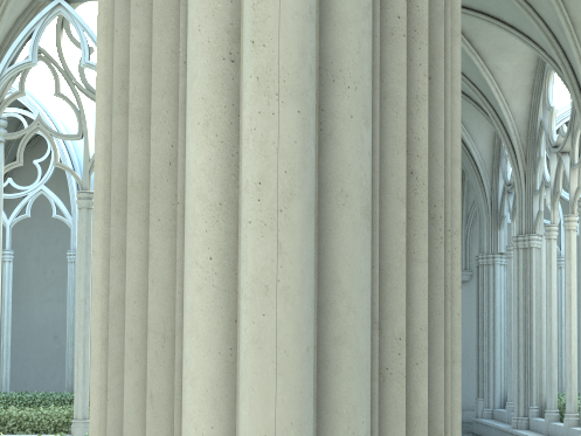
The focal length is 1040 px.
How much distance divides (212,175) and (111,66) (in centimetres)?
37

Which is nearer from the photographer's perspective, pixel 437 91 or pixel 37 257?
pixel 437 91

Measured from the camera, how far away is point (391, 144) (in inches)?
75.5

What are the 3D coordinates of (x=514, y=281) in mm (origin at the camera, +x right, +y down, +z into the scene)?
(4316, 1205, 19668)

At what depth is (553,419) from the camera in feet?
57.7

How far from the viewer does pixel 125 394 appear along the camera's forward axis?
6.18 feet

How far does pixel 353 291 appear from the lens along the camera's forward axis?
1.79 meters

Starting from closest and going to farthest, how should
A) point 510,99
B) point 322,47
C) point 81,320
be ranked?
point 322,47 < point 81,320 < point 510,99

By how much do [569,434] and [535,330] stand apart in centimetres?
336

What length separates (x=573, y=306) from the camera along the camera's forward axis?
16606mm

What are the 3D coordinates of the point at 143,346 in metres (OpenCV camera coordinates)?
(-0.27, 0.23, 1.90)

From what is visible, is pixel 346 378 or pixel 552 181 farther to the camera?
pixel 552 181

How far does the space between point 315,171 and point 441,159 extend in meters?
0.33

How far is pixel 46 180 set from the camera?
2383 centimetres

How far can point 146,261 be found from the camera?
1.92 m

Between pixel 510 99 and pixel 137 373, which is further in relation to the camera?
pixel 510 99

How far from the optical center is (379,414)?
185 cm

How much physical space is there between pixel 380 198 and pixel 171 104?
0.42m

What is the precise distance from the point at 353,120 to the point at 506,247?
66.0 ft

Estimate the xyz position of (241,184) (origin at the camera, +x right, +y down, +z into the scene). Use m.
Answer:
(-0.08, -0.06, 1.80)

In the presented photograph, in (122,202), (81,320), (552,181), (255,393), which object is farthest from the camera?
(552,181)

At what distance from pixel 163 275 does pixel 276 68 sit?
1.41 ft

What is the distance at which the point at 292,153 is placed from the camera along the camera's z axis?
1724 mm
